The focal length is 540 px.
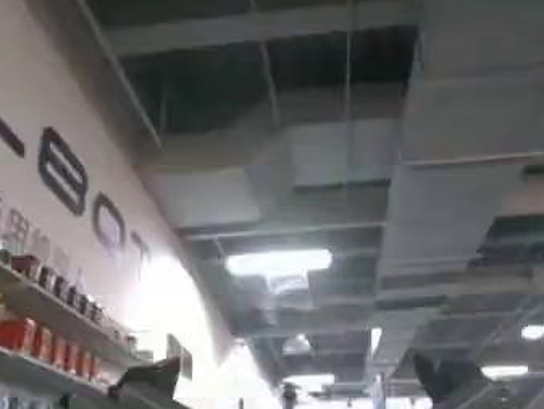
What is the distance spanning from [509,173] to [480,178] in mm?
235

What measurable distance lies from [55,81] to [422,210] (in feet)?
11.196

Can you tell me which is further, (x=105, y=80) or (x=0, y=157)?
(x=105, y=80)

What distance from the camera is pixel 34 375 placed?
8.310ft

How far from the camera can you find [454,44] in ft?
10.750

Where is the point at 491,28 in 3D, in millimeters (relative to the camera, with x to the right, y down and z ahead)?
(1274, -1016, 3151)

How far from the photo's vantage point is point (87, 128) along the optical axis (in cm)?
406.3

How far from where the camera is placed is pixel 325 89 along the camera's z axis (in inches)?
187.32

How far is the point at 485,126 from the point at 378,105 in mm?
919

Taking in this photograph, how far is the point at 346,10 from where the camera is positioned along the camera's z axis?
3.662 m

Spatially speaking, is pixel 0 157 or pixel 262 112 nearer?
pixel 0 157

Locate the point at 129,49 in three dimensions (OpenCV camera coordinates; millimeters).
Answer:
(-1056, -1145, 4056)

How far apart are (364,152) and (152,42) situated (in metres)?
2.077

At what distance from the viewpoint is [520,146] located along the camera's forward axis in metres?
4.143

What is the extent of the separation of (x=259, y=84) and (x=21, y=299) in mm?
3017

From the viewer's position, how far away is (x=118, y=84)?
483.4 centimetres

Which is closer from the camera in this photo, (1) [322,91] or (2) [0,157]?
(2) [0,157]

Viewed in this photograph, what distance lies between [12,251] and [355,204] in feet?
12.444

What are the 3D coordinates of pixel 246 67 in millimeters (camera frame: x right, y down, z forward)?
(-224, -1181, 4725)

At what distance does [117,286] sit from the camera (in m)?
4.291

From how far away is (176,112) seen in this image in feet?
17.316
